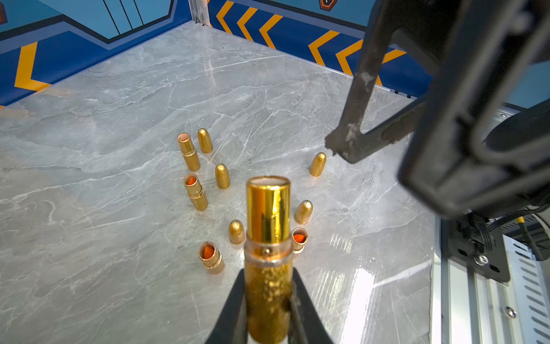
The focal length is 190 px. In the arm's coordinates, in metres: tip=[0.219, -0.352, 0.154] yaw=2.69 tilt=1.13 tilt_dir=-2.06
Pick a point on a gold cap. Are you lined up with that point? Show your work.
Gold cap: at (268, 189)
Going straight down, the gripper lands at: (269, 277)
Gap right in the picture ≈ -0.004 m
Gap up in the picture ≈ 0.016 m
Picture right, in the arm's axes = (cos(yaw), sin(yaw)) = (cos(2.69), sin(2.69)) = (-0.900, 0.436)
Picture up, in the arm's axes = (-sin(yaw), cos(yaw)) = (-0.436, -0.900)
Move = gap right × picture right + gap up × picture up = -0.004 × (-0.900, 0.436) + 0.016 × (-0.436, -0.900) = (-0.003, -0.016) m
Goal = tip + move = (0.219, -0.352) + (-0.003, -0.016) = (0.216, -0.368) m
Length of the move = √((-0.003)² + (-0.016)²) = 0.016 m
Lined up (within 0.02 m)? 0.016 < 0.02, so yes
